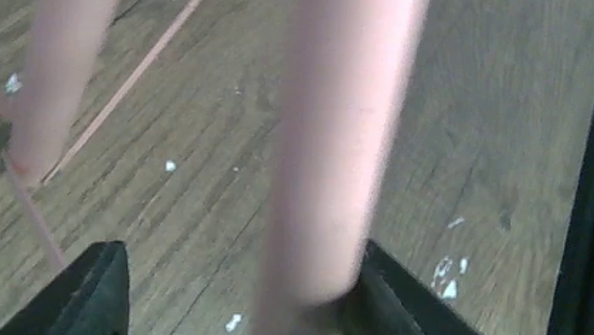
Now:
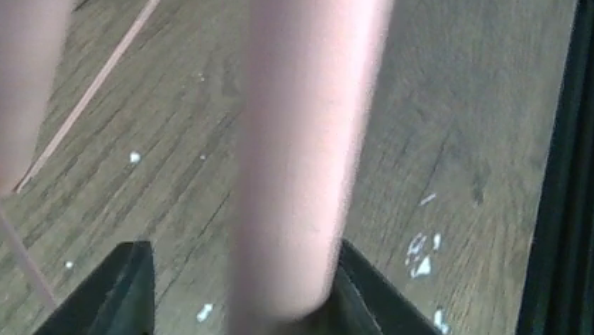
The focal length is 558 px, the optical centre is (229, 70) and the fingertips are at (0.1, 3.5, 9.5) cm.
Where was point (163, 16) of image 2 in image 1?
[201, 28]
